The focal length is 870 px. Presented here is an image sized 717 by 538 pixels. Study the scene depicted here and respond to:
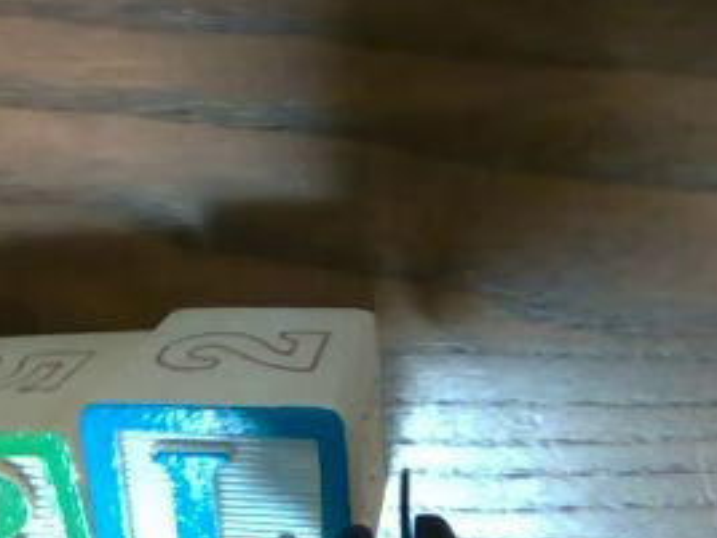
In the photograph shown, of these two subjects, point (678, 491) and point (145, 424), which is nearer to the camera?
point (145, 424)

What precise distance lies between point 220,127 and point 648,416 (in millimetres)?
70

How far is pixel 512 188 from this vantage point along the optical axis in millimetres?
112

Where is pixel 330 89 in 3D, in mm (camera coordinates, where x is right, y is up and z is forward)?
(-4, 23, 111)

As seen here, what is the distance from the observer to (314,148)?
0.373ft

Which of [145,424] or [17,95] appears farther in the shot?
[17,95]

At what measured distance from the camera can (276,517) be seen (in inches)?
3.72

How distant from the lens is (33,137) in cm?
11.9

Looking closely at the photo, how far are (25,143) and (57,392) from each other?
37 millimetres

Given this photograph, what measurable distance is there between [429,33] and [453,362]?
44 mm

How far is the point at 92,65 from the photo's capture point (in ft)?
0.376

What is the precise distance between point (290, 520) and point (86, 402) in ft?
0.085

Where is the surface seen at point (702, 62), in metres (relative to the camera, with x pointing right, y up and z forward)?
(0.042, 0.025, 0.104)

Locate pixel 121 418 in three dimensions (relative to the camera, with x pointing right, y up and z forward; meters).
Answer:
(-0.026, -0.016, 0.094)

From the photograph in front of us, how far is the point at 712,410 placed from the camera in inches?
4.60

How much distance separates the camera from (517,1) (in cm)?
10.5

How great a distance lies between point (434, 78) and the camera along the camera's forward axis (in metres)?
0.109

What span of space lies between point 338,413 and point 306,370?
1.0 cm

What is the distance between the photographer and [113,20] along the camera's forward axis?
4.43 inches
